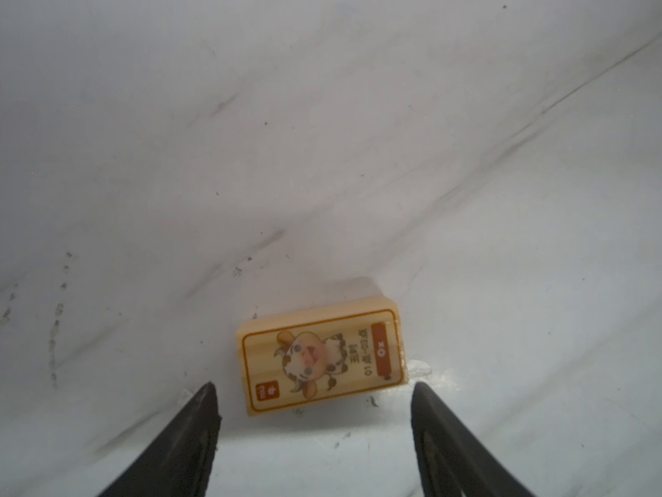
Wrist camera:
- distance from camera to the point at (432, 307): 12.2 cm.
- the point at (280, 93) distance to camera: 10.9 cm.
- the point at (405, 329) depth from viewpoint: 12.1 cm.
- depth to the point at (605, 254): 13.0 cm.
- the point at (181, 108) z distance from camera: 10.5 cm.
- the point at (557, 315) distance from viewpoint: 12.9 cm.
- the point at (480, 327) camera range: 12.5 cm.
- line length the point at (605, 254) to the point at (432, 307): 8.2 cm.
